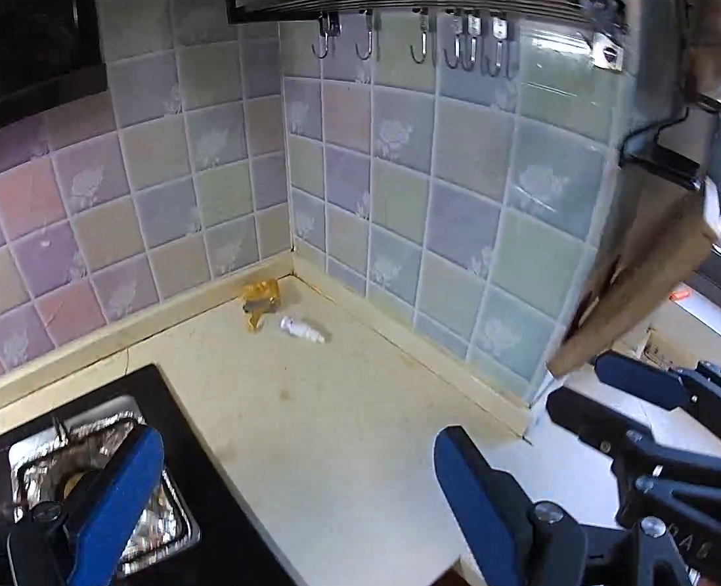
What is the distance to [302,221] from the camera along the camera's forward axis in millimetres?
759

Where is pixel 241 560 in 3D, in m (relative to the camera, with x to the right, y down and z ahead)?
(-0.123, 0.296, 0.365)

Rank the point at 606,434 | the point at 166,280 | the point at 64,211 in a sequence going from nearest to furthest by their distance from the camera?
the point at 606,434
the point at 64,211
the point at 166,280

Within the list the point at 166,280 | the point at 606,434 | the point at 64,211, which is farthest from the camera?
the point at 166,280

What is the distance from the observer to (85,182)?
0.497 m

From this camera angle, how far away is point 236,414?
0.536 metres

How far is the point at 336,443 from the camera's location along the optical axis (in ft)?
1.681

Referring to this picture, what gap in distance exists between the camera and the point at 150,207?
587mm

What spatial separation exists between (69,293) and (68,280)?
25mm

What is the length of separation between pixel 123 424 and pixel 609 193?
0.670 metres

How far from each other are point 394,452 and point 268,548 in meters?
0.206

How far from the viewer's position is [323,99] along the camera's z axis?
23.58 inches

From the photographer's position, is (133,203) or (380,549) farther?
(133,203)

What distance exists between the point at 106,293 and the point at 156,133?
0.928ft

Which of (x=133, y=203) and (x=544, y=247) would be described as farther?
(x=133, y=203)

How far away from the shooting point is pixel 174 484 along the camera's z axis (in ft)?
1.398

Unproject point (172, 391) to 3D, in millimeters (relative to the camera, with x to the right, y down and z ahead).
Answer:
(-284, 148, 557)

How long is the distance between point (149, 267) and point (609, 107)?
69.5 cm

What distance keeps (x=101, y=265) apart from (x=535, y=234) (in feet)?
2.084

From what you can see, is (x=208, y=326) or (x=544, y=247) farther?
(x=208, y=326)

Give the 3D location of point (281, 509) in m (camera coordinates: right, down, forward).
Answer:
(-0.088, 0.257, 0.427)

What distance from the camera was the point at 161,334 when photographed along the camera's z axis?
0.655 m

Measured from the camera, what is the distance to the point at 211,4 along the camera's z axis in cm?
50.1
